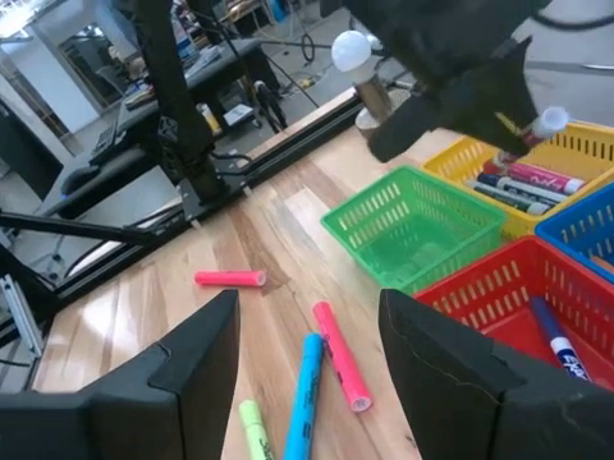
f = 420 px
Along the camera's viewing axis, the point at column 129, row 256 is 71.5 centimeters out.
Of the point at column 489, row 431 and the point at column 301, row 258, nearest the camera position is the point at column 489, row 431.
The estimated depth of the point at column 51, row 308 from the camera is 70.1 centimeters.
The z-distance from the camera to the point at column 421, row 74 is 33.3 centimeters.
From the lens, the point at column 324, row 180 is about 63.9 centimeters away.
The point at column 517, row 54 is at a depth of 33.2 centimeters.
